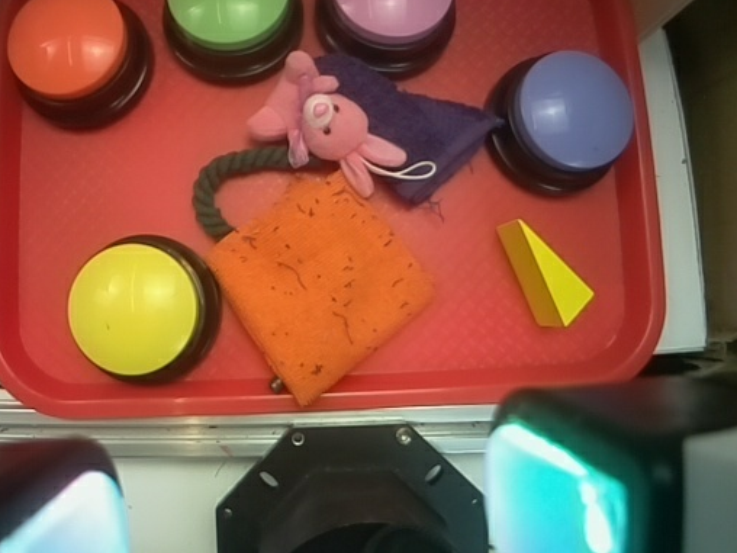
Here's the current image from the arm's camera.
**Can you tell how far the point at (x=361, y=164) is from the camera? Report lengths in centimetres. Digits only.**
27.5

**How far from the camera would you say the button near (x=138, y=308) is? Report lengths in centimetres. Digits only.**
24.3

**So how far away from us is the point at (x=599, y=215) in this picture? Report lengths in centimetres. Digits only.**
31.7

